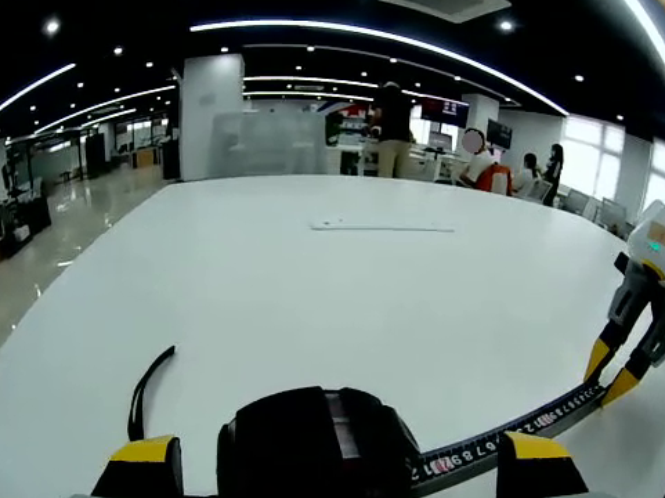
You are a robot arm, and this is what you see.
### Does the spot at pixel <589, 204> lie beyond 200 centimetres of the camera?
yes

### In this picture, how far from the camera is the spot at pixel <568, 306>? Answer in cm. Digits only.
31.6

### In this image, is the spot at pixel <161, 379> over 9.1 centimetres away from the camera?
yes

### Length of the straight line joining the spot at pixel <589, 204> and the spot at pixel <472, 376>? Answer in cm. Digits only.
479.0

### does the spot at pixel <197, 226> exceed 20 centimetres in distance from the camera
yes

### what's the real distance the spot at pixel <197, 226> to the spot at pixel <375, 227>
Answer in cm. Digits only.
32.4

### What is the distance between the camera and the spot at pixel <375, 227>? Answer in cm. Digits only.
52.1

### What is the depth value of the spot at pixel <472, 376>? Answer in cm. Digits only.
20.7

